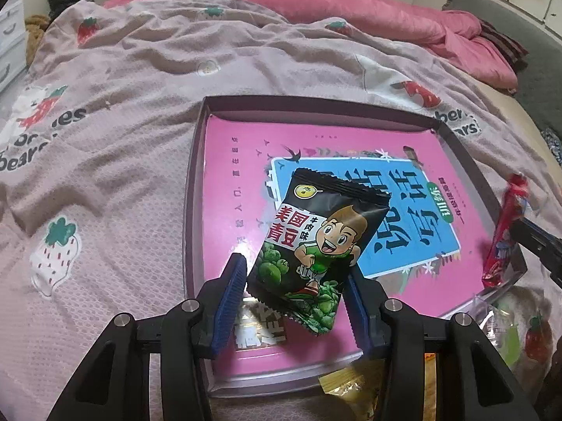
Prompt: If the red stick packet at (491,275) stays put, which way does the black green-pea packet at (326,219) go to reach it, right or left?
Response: Right.

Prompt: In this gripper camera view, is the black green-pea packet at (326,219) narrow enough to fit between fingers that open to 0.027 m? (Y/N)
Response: N.

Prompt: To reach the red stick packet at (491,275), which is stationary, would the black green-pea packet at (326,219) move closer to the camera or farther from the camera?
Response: Farther.

